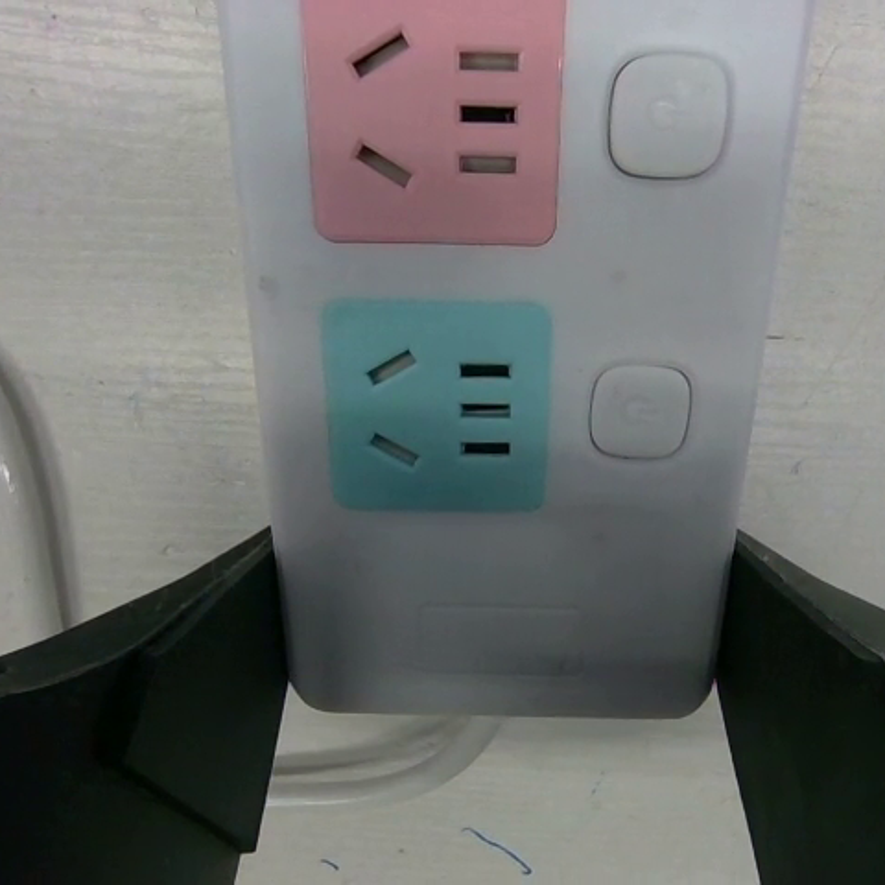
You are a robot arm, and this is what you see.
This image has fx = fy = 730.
Input: What's the approach-axis offset to the socket seen at column 432, row 96 from the fingertips?
Output: 1.3 centimetres.
Input: How far left or right should I steer the arm to line up with the socket seen at column 432, row 96?
Output: 0.9 centimetres left.
